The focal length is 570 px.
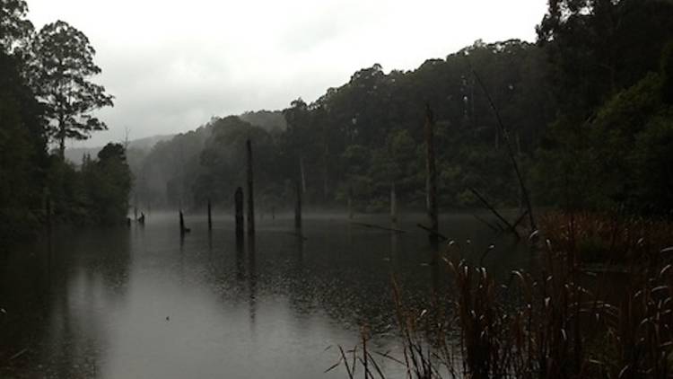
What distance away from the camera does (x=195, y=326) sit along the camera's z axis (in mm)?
11180

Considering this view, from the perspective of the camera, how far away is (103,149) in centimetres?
6359

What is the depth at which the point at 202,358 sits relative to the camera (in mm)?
8695

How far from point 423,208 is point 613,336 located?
6898 cm

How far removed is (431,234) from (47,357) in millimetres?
21727

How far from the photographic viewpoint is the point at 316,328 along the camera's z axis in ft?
34.4

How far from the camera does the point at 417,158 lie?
247ft

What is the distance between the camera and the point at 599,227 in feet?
54.0

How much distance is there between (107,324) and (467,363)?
8.85 metres

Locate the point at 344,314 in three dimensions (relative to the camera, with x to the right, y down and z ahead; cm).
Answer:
(16, 255, 1159)

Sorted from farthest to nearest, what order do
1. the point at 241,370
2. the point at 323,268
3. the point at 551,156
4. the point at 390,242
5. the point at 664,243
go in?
the point at 551,156
the point at 390,242
the point at 323,268
the point at 664,243
the point at 241,370

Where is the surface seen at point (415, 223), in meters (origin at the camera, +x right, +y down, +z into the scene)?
(6.78, 2.91, 49.09)

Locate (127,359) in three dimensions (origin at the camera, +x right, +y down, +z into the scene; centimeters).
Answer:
(-320, 261, 872)

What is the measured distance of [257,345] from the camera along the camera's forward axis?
30.7 ft

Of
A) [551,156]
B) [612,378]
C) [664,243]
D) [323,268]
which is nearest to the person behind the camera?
[612,378]

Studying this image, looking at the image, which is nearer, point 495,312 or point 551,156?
point 495,312

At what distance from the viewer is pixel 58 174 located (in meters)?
44.8

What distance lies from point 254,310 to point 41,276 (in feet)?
33.7

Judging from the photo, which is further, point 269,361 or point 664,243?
point 664,243

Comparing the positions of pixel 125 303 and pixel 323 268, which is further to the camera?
pixel 323 268

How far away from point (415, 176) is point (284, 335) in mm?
64709

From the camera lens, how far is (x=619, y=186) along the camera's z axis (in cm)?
1959

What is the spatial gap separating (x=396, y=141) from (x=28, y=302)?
64939mm
